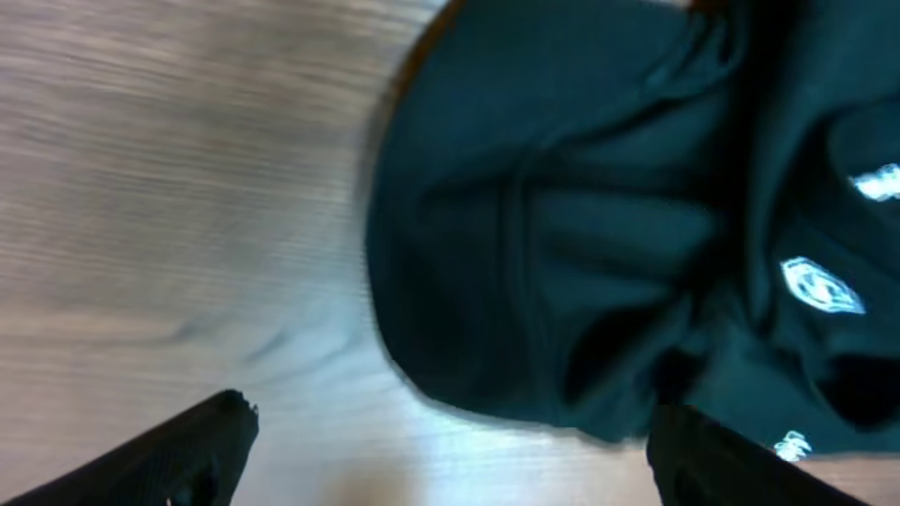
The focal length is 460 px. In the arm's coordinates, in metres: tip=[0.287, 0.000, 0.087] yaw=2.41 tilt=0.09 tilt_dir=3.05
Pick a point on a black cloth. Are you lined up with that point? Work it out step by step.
Black cloth: at (633, 139)
Where the gripper would land: (435, 273)
Gap right in the image ≈ 0.068 m
Gap up in the image ≈ 0.045 m
Image right, in the arm's axes = (cos(yaw), sin(yaw)) = (cos(2.41), sin(2.41)) = (-0.744, 0.668)
Image up, in the arm's axes = (-sin(yaw), cos(yaw)) = (-0.668, -0.744)
Move = gap right × image right + gap up × image up = 0.068 × (-0.744, 0.668) + 0.045 × (-0.668, -0.744) = (-0.081, 0.012) m
Goal = tip + move = (0.287, 0.000) + (-0.081, 0.012) = (0.206, 0.012) m
Length of the move = √((-0.081)² + 0.012²) = 0.082 m
Lined up (within 0.02 m)? 0.082 ≥ 0.02, so no
